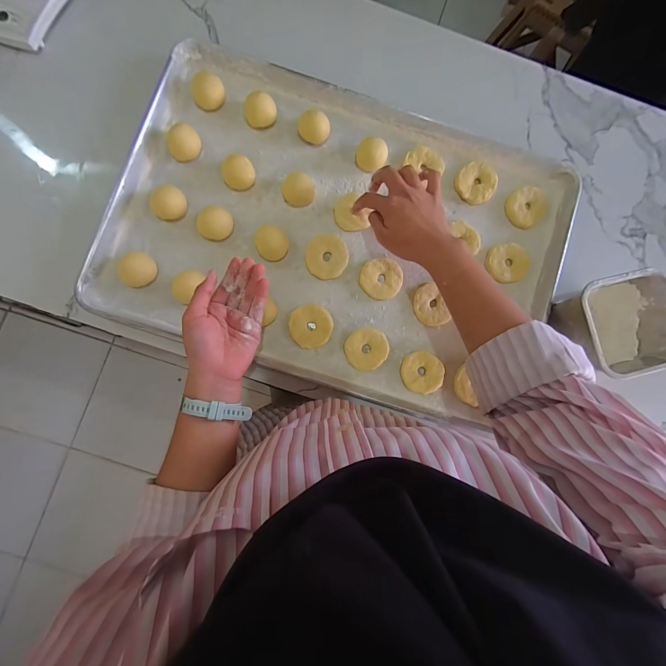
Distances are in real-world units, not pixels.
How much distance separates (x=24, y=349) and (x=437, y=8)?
7.524ft

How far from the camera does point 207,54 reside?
44.9cm

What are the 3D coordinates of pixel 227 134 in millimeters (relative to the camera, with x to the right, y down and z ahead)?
(-151, -284, 455)

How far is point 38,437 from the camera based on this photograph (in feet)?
4.058

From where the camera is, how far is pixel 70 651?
0.174m

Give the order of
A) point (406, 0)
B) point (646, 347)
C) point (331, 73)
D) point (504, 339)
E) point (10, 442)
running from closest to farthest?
point (504, 339) < point (646, 347) < point (331, 73) < point (10, 442) < point (406, 0)

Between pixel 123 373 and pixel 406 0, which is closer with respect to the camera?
pixel 123 373

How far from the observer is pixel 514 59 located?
48.6 cm

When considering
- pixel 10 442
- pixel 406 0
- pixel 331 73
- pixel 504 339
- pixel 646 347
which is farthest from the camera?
pixel 406 0

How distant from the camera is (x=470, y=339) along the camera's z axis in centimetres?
35.6

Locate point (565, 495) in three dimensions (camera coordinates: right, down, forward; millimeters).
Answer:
(167, 117, 229)

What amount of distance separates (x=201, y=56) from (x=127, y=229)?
270 mm

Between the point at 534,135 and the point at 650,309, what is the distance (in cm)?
30.1

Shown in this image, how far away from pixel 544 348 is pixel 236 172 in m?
0.420

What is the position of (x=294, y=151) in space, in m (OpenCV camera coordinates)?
(-0.055, -0.262, 0.460)

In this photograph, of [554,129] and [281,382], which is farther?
[554,129]

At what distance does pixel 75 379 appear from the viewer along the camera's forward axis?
4.016 feet

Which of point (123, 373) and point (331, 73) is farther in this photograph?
point (123, 373)

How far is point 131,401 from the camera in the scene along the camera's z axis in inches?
51.02

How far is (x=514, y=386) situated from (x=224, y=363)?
28.7 centimetres

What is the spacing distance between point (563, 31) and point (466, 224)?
115.5cm

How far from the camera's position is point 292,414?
37.1 cm

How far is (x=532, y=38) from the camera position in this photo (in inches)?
47.61
